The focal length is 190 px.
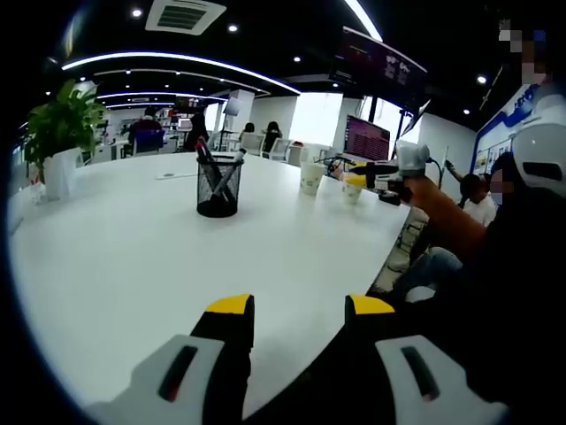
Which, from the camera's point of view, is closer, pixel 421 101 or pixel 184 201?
pixel 184 201

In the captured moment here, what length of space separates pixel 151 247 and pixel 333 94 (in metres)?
5.685

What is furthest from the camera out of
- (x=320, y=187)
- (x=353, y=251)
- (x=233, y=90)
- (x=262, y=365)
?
(x=233, y=90)

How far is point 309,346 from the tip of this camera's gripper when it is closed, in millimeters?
63

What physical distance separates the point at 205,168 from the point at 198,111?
3.464 meters

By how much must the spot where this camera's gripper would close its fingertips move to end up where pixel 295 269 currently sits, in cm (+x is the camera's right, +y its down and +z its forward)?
(0.4, 1.7, 10.4)

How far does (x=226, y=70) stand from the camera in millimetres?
3940

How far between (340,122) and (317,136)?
770 millimetres

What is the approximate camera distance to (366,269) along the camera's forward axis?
25.1 cm

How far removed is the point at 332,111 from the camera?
15.127 feet

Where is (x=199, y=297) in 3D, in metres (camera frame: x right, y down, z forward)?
(-0.093, 0.080, 0.153)

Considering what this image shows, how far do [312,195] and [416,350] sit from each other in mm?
510

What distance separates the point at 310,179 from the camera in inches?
20.38

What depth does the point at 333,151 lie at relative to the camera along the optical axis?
471.6 cm

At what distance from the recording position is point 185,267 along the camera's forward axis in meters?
0.184

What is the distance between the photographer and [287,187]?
0.581 metres

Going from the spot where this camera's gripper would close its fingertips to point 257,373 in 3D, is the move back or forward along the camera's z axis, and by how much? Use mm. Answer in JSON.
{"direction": "back", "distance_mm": 24}

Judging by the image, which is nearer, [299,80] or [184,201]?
[184,201]

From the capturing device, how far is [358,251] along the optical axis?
29.6 cm

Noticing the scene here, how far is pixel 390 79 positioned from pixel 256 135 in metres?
2.958

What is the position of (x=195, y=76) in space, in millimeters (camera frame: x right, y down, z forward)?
(-3030, -4261, 3959)

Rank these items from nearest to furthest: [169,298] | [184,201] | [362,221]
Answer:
[169,298]
[184,201]
[362,221]

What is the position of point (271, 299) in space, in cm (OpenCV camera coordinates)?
(-2.3, 8.5, 17.6)

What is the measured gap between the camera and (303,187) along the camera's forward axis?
0.537 meters

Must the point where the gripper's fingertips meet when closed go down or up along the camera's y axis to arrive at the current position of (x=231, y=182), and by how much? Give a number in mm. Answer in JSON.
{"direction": "up", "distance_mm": 107}

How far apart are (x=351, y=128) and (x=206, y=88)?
7.077m
